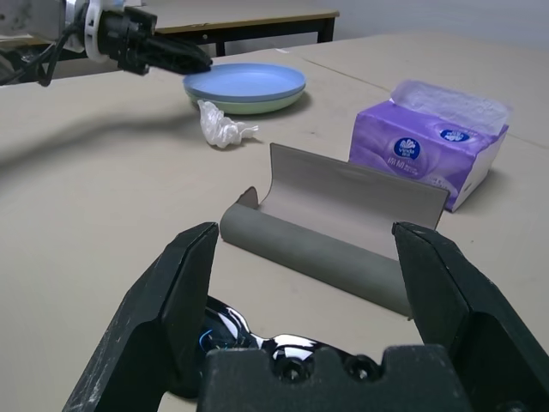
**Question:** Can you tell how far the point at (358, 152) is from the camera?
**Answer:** 35.6 centimeters, roughly.

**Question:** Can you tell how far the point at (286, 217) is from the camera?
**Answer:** 30.1 centimeters, roughly.

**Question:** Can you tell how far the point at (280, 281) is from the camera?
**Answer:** 24.1 centimeters, roughly.

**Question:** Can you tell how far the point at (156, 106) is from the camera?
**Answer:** 51.1 centimeters, roughly.

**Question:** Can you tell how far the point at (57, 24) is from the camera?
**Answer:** 35.3 centimeters, roughly.

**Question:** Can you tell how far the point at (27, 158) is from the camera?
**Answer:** 37.3 centimeters, roughly.

